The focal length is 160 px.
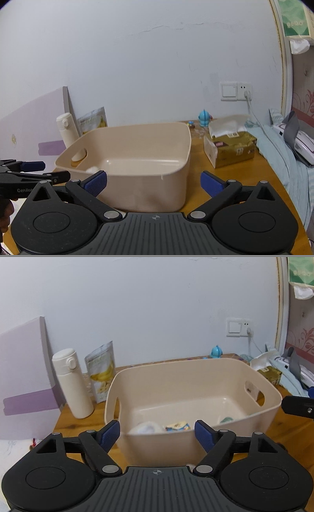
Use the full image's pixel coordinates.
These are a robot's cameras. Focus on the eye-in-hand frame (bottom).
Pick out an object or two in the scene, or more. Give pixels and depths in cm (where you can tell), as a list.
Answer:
- banana snack pouch (101,371): 42.7 cm
- small colourful packet (177,426): 32.0 cm
- wooden table (296,437)
- beige bin (200,372): 38.0 cm
- cream bottle (72,384): 34.2 cm

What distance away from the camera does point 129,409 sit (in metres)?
0.385

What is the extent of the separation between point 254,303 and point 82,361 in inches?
34.25

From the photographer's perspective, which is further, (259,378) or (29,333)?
(29,333)

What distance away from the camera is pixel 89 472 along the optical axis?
55 millimetres

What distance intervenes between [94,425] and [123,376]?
148mm

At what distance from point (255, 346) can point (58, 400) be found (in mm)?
1021

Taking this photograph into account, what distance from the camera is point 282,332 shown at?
69.5 centimetres

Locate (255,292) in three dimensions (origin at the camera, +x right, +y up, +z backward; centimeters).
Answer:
(49.8, 46.7, -59.3)

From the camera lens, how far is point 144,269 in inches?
19.37

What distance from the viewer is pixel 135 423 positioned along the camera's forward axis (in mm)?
367

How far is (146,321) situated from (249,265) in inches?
23.95

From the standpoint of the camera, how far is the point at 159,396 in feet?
1.298

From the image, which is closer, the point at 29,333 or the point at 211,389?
the point at 211,389

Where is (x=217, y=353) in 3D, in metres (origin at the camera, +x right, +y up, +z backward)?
(0.250, 0.129, -0.614)

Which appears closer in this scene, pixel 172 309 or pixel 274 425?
pixel 274 425

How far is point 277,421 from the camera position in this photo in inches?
12.46

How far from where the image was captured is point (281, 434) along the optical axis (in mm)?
278
